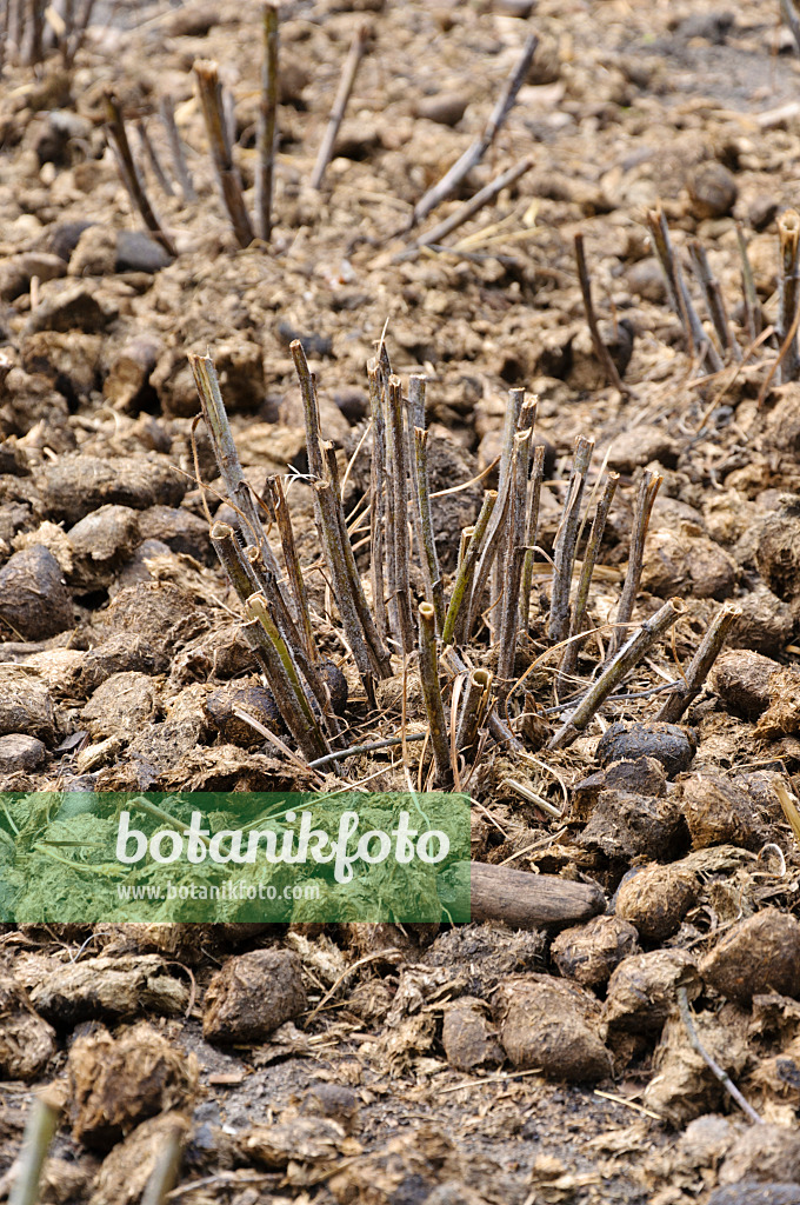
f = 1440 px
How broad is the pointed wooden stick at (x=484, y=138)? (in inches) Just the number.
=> 0.5
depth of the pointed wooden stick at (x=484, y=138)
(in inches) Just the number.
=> 47.9
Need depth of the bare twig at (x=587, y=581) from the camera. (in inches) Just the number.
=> 30.2
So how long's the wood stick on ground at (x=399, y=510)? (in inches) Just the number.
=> 5.6
